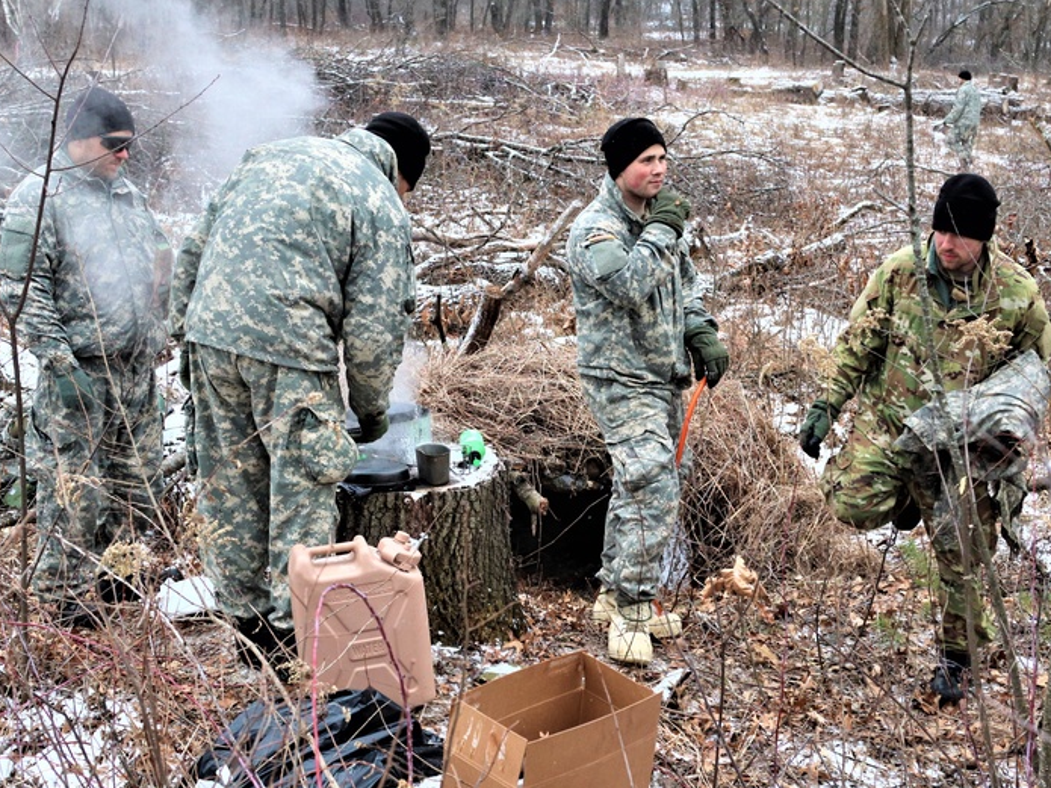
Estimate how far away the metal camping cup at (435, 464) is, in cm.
450.4
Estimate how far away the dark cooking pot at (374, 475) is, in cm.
446.1
